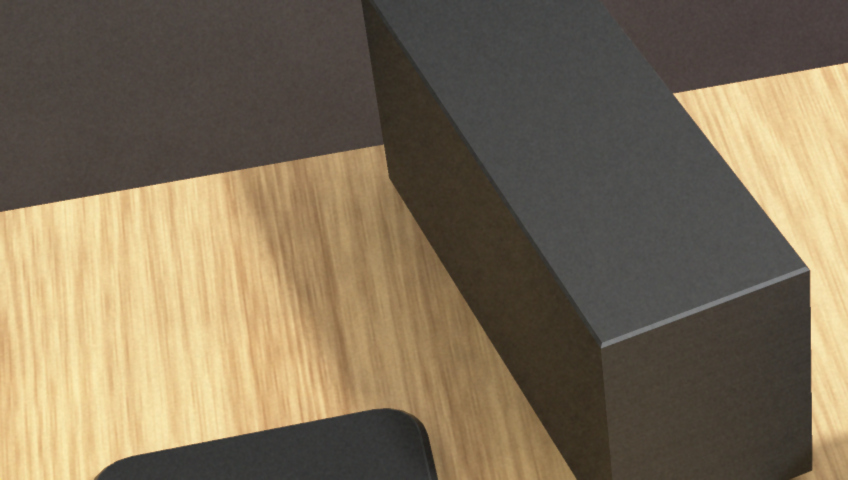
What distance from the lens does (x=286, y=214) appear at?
64.8 centimetres

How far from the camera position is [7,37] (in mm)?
831

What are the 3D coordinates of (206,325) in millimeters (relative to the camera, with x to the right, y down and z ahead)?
(-51, 20, 623)

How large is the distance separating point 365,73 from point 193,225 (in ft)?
0.726

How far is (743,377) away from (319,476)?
0.096 meters

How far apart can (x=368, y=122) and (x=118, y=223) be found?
232 mm

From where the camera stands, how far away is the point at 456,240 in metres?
0.606

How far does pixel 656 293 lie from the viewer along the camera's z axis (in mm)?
528

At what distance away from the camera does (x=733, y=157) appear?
2.117 ft

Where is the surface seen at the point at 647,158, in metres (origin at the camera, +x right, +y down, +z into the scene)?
(0.047, -0.017, 0.557)

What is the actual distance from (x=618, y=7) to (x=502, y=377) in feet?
0.923

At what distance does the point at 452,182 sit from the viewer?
59.0cm

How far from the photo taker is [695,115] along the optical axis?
25.90 inches

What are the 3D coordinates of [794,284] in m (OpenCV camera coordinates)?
(0.074, 0.009, 0.529)

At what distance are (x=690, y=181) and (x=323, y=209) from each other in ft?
0.412

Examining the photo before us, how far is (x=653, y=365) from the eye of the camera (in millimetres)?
528

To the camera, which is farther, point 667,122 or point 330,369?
point 330,369

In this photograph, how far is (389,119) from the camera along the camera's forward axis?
2.064 feet

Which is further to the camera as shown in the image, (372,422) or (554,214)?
(372,422)

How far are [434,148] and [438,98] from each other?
0.020m

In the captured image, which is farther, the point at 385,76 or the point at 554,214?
the point at 385,76
